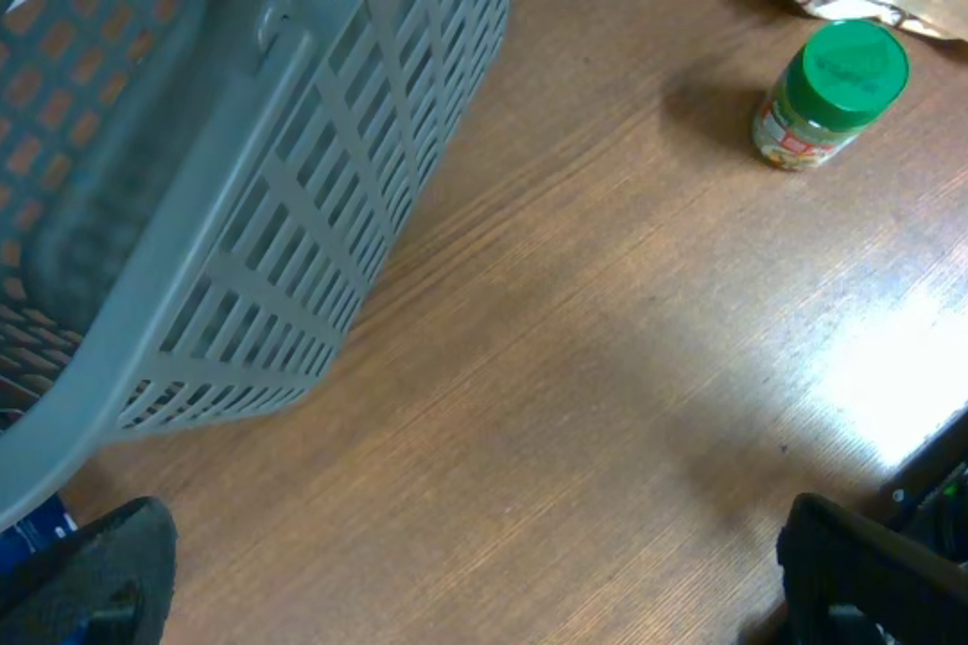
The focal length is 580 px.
- Does the part of the basket @ (169,197) fall inside the right half of the frame?
A) no
B) yes
- A
- For a person standing where the camera is and facing the same way, which hand, right or left, is farther from the jar @ (843,81)?
A) right
B) left
- B
- Coming at the jar @ (843,81) from the side nearest the gripper: is that from the left or right in the image?
A) left
B) right
- A
- Viewed in portrait after an anticlockwise quarter-turn, does the basket @ (169,197) lie toward the bottom or top?
A) top
B) bottom
- B
